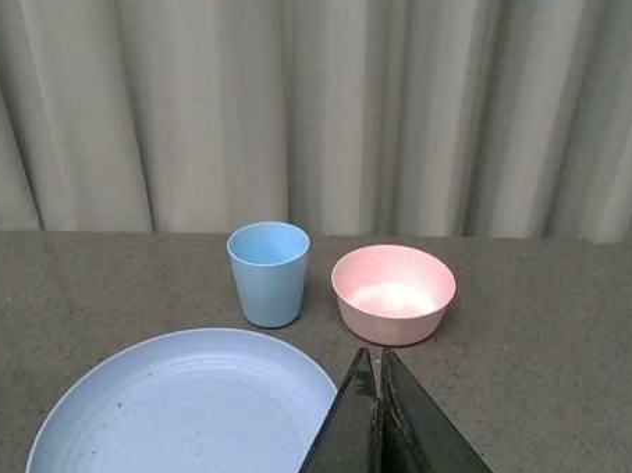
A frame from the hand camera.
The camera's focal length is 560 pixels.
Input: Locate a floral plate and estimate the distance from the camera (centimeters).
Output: I can't answer that: there isn't a floral plate in the photo.
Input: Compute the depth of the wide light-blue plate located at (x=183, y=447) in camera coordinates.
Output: The range from the camera to the wide light-blue plate located at (x=183, y=447) is 41.2 cm.
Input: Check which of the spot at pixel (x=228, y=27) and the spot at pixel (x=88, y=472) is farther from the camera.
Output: Checking the spot at pixel (x=228, y=27) against the spot at pixel (x=88, y=472), the farther from the camera turns out to be the spot at pixel (x=228, y=27).
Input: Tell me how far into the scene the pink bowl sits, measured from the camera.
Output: The distance between the lens and the pink bowl is 58.2 cm.
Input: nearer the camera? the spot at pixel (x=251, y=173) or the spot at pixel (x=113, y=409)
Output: Looking at the spot at pixel (x=251, y=173) and the spot at pixel (x=113, y=409), the camera sits closer to the spot at pixel (x=113, y=409).
